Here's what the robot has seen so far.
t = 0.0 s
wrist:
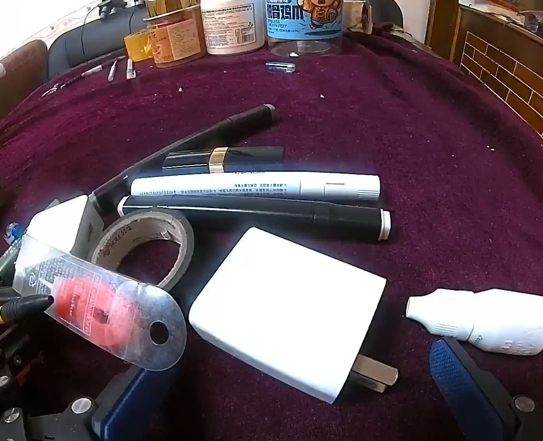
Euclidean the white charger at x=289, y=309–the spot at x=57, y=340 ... 12.3 centimetres
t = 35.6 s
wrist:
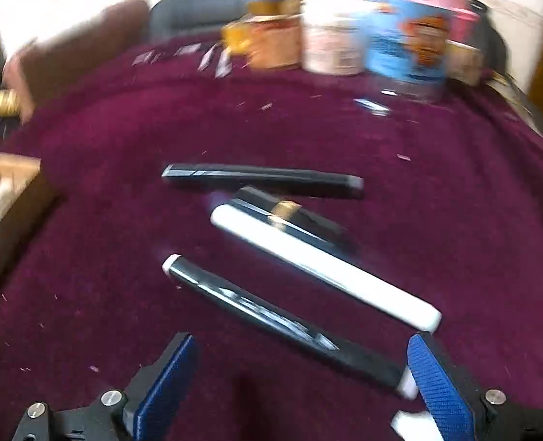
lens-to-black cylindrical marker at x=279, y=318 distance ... 13.5 centimetres
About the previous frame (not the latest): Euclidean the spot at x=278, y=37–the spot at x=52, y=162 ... 29.2 centimetres
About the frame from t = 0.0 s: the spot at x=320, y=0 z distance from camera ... 27.5 centimetres
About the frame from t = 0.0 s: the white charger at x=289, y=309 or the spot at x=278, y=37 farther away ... the spot at x=278, y=37
